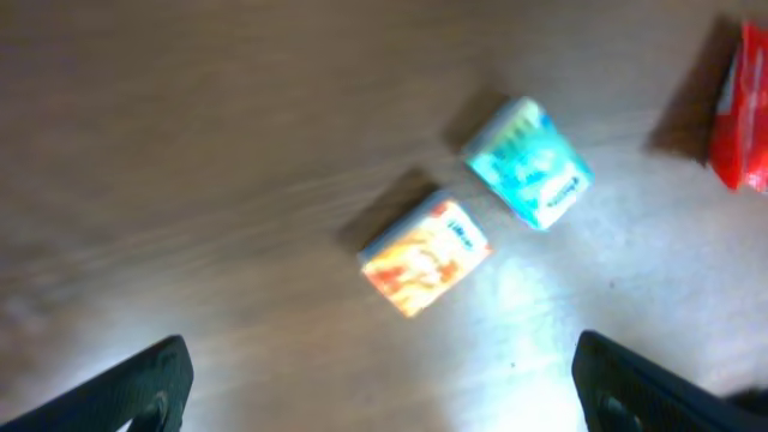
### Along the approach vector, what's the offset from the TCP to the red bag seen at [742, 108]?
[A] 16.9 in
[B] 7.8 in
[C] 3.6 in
B

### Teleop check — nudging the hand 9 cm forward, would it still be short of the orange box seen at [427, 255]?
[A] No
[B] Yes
B

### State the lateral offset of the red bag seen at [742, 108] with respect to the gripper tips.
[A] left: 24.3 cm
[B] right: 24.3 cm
B

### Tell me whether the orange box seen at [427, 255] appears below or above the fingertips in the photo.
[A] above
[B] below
A

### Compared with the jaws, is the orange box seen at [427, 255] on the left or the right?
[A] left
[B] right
B

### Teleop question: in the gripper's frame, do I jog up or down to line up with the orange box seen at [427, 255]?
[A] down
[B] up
A

